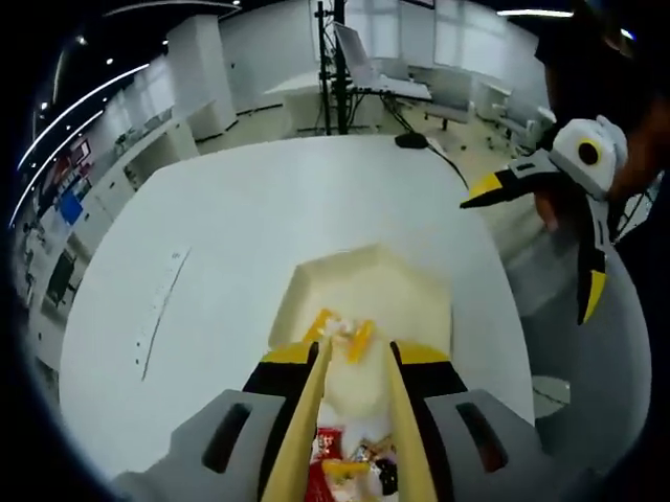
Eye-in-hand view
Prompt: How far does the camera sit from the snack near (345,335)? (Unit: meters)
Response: It's roughly 0.237 m from the lens.

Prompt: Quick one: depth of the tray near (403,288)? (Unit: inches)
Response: 11.2 in or so.

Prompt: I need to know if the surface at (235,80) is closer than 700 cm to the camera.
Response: Yep

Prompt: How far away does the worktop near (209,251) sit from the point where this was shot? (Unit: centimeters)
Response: 34.8 cm from the camera.

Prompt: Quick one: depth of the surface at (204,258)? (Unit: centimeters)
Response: That's 33.8 cm.

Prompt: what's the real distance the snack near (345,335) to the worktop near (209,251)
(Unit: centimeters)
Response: Roughly 29.4 cm.

